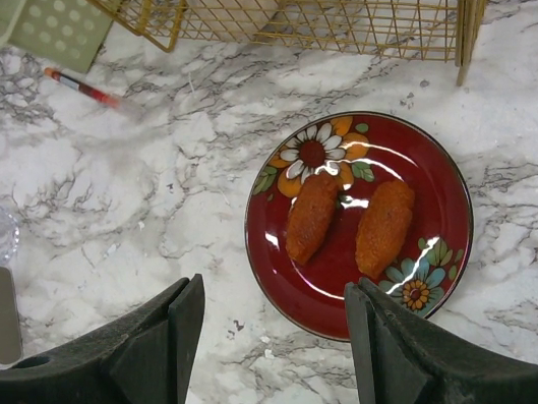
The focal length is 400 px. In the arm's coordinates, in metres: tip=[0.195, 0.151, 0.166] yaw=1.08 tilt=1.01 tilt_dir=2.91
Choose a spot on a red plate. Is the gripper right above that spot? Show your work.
Red plate: pixel (371, 149)
Spot straight below the gripper: (365, 280)
Offset right in the picture ≈ 0.010 m
Offset up in the picture ≈ 0.093 m
Picture right, in the arm's axes = (cos(yaw), sin(yaw)) = (cos(1.08), sin(1.08)) = (0.471, 0.882)
Picture up, in the arm's axes = (-sin(yaw), cos(yaw)) = (-0.882, 0.471)
Move = offset right × picture right + offset up × picture up = 0.010 × (0.471, 0.882) + 0.093 × (-0.882, 0.471) = (-0.077, 0.053) m
Target = tip + move = (0.195, 0.151) + (-0.077, 0.053) = (0.118, 0.204) m
Distance to move = √((-0.077)² + 0.053²) = 0.093 m
Lined up (within 0.02 m)? 0.093 ≥ 0.02, so no
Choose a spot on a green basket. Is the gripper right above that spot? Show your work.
Green basket: pixel (52, 23)
Spot straight below the gripper: (365, 280)
Offset right in the picture ≈ -0.251 m
Offset up in the picture ≈ 0.223 m
Picture right, in the arm's axes = (cos(yaw), sin(yaw)) = (cos(1.08), sin(1.08)) = (0.471, 0.882)
Picture up, in the arm's axes = (-sin(yaw), cos(yaw)) = (-0.882, 0.471)
Move = offset right × picture right + offset up × picture up = -0.251 × (0.471, 0.882) + 0.223 × (-0.882, 0.471) = (-0.315, -0.116) m
Target = tip + move = (0.195, 0.151) + (-0.315, -0.116) = (-0.120, 0.035) m
Distance to move = √((-0.315)² + (-0.116)²) = 0.336 m
Lined up (within 0.02 m)? 0.336 ≥ 0.02, so no
